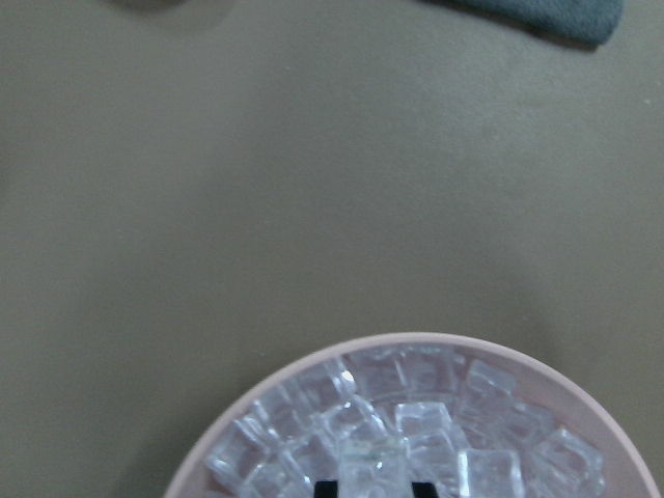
Looking at pixel (140, 93) and pixel (336, 350), the one further back is pixel (140, 93).
As far as I can tell, pixel (44, 358) is 26.1 centimetres from the camera.
The estimated distance from pixel (336, 350) to pixel (615, 384) is 20.2 centimetres.
The distance between the lens and pixel (615, 384) is 28.1 centimetres.
From pixel (159, 246) to pixel (44, 358) it is 8.7 centimetres.
Pixel (274, 196) lies at roughly 26.8 centimetres from the camera.
